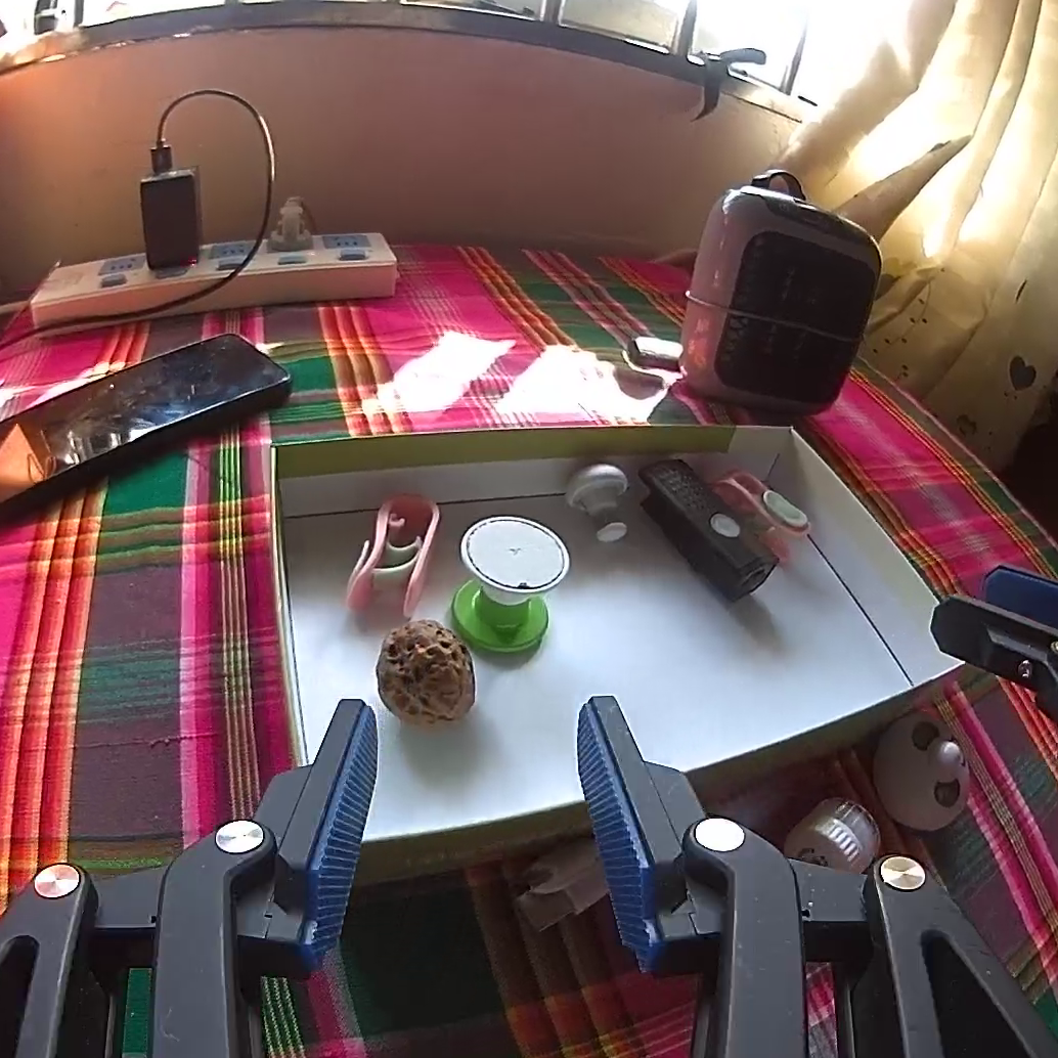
(1) Determine whether the walnut is wider than 2 inches. Format: JSON
Solution: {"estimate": false}
(2) Between the walnut at (426,669) and the shallow white box at (721,688), how far is it in inches? Format: JSON
Solution: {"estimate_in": 4.3}
